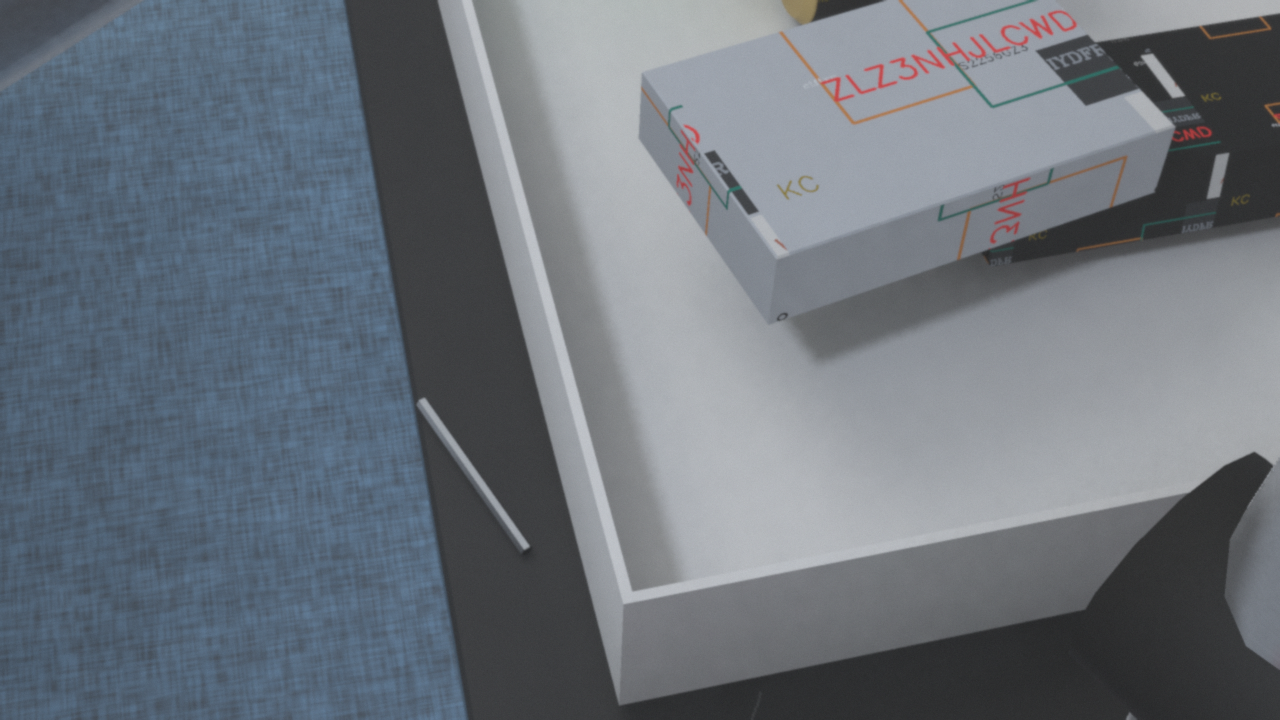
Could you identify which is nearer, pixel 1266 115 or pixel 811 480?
pixel 811 480

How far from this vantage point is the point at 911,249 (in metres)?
0.76

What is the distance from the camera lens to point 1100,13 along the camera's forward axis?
3.109 ft

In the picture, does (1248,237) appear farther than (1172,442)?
Yes

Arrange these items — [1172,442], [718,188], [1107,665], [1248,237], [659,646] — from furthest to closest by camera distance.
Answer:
1. [1248,237]
2. [1172,442]
3. [718,188]
4. [659,646]
5. [1107,665]

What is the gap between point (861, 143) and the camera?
2.511 feet

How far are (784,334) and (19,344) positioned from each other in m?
1.16

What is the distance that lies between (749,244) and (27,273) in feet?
4.17

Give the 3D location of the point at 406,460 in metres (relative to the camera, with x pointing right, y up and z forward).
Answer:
(-0.204, -0.088, 1.748)

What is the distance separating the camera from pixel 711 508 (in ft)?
2.55

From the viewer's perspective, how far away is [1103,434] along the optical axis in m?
0.80

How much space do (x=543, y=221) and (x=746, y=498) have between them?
163mm

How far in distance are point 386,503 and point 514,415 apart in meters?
0.94

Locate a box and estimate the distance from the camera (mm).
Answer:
[896,142], 766 mm

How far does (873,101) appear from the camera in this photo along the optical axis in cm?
78.1

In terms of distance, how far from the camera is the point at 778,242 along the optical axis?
72.9 centimetres

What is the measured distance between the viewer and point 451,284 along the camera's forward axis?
2.770ft

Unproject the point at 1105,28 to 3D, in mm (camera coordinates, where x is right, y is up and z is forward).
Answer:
(219, 156, 942)
